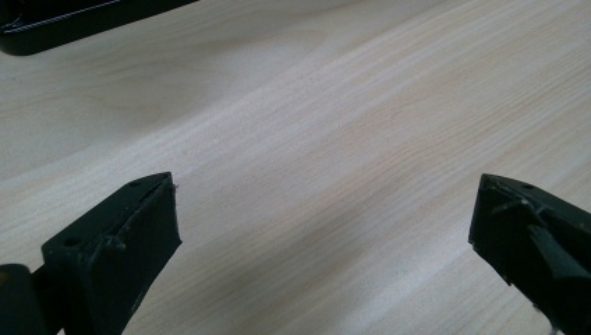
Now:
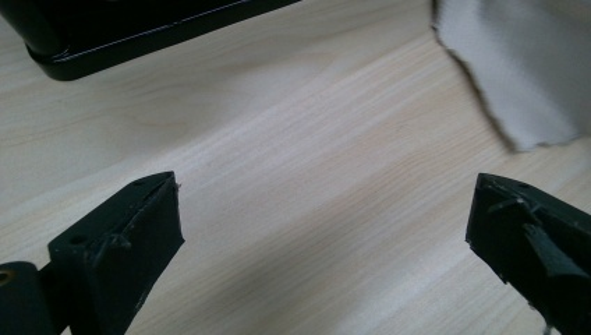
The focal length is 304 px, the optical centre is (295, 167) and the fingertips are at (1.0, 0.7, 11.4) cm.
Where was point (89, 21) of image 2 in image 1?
out of view
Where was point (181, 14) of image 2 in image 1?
out of view
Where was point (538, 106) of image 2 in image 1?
[542, 94]
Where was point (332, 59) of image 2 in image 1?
[323, 37]
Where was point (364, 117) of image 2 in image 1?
[357, 103]
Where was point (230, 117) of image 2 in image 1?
[210, 101]
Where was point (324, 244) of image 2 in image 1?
[310, 241]
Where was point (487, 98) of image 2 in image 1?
[488, 84]
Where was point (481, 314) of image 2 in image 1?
[476, 315]
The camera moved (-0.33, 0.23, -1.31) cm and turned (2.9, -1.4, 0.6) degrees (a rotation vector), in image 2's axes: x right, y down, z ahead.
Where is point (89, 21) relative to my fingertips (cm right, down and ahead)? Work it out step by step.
Same point in image 1: out of view, so can't triangulate
Depth by eye ~ 15.8 cm
Right of the camera = (x - centre x) * depth / focal length = (89 - 295) * 15.8 / 304 = -10.7 cm
Down from the camera = (y - centre y) * depth / focal length = (21 - 167) * 15.8 / 304 = -7.6 cm
From the fingertips = (right, down, depth) - fingertips = (-10.7, -7.6, 15.8) - (1.0, 0.7, 11.4) = (-11.7, -8.3, 4.4) cm
Is that point where the fingertips would close? no
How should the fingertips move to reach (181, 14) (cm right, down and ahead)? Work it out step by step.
Same point in image 1: out of view, so can't triangulate
Depth by eye ~ 16.9 cm
Right of the camera = (x - centre x) * depth / focal length = (181 - 295) * 16.9 / 304 = -6.3 cm
Down from the camera = (y - centre y) * depth / focal length = (14 - 167) * 16.9 / 304 = -8.5 cm
From the fingertips = (right, down, depth) - fingertips = (-6.3, -8.5, 16.9) - (1.0, 0.7, 11.4) = (-7.3, -9.2, 5.5) cm
Is that point where the fingertips would close? no
